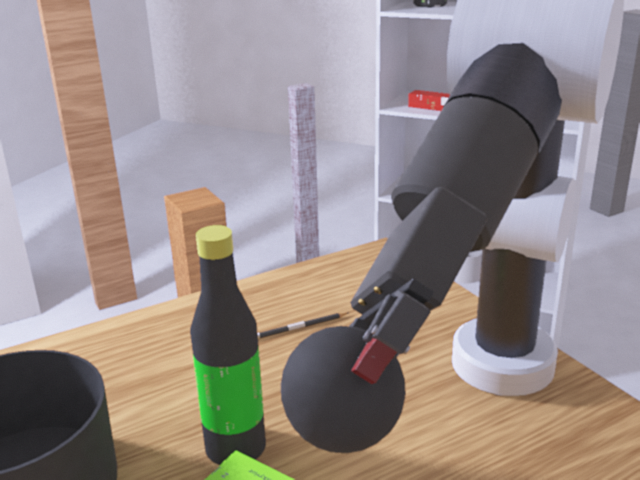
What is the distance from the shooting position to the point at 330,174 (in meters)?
3.653

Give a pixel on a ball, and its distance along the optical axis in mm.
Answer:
(339, 393), 350 mm

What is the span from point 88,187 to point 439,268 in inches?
84.19

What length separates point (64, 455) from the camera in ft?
1.887

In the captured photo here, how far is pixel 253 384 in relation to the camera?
65.0 centimetres

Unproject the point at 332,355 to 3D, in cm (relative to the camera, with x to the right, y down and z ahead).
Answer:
(0.6, 5.8, 35.9)

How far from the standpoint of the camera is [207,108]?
442.0cm

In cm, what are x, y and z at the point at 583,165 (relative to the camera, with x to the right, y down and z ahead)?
(70.7, -20.0, 192.2)

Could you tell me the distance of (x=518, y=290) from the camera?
0.724 metres

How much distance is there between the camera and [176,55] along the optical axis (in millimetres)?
4357

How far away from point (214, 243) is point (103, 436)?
0.200 metres

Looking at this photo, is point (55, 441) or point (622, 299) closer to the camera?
point (55, 441)

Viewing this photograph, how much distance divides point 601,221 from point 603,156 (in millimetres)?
277

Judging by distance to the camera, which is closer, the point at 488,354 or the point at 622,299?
the point at 488,354

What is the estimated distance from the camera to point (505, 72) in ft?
1.385

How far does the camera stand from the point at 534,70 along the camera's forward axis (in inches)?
16.65

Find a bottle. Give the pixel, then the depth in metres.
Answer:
[226,354], 0.620 metres

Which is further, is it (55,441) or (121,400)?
(121,400)

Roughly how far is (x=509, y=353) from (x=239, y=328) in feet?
1.007
